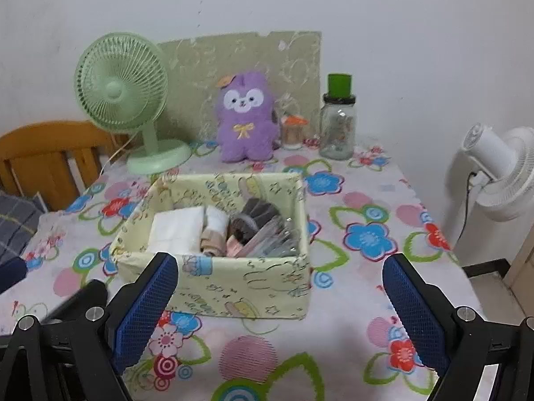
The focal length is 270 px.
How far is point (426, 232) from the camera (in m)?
0.378
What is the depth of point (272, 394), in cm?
19.4
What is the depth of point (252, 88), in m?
0.609
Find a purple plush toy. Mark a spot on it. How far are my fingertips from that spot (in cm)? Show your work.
Where the fingertips would meet: at (281, 256), depth ~ 12.9 cm
Purple plush toy: at (248, 132), depth ~ 58.3 cm
Ahead = object depth - fingertip depth = 58.3 - 12.9 = 45.4 cm
Right of the fingertips ~ -6.8 cm
Down from the fingertips ~ -14.2 cm
Straight-line distance = sqrt(ahead**2 + right**2 + down**2) = sqrt(45.4**2 + (-6.8)**2 + (-14.2)**2) = 48.1 cm
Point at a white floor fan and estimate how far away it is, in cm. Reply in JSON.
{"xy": [512, 178], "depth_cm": 52.0}
